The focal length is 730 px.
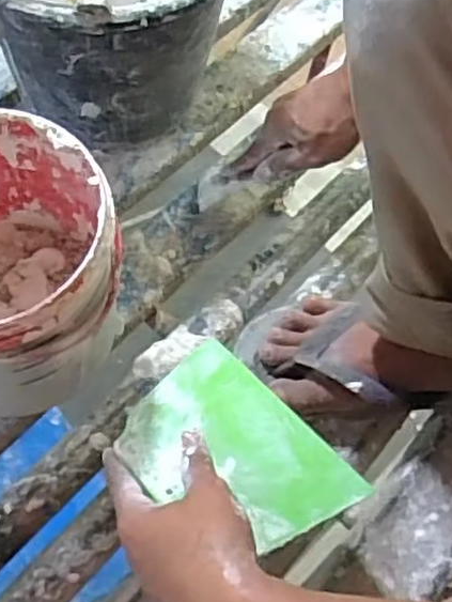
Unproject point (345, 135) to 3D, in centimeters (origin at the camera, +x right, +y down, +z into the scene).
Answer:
(10.3, -14.3, 63.0)

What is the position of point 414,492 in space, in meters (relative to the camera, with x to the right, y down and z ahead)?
(0.151, 0.151, 0.648)

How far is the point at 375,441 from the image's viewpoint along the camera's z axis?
67.5cm

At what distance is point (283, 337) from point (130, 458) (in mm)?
177

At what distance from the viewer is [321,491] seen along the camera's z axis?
0.549 m

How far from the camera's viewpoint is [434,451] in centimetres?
66.7

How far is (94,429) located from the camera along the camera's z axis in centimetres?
61.7

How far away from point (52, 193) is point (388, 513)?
377 mm

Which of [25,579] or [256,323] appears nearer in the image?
[25,579]

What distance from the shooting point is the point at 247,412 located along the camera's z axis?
0.589 meters

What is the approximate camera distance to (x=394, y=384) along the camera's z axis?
62.9 cm

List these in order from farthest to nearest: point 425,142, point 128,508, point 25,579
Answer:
point 25,579, point 128,508, point 425,142

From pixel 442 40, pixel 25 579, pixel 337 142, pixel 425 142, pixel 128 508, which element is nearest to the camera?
pixel 442 40

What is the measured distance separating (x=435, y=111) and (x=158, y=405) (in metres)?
0.322

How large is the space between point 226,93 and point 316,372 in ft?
1.071

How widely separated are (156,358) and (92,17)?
0.292m

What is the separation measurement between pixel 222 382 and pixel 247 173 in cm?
20.8

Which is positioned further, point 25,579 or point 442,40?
point 25,579

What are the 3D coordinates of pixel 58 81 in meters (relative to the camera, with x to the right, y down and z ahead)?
(-0.147, -0.192, 0.615)

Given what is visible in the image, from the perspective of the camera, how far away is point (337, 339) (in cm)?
65.6

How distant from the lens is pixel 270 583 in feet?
1.494

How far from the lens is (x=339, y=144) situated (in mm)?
639

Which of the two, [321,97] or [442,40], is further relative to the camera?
[321,97]
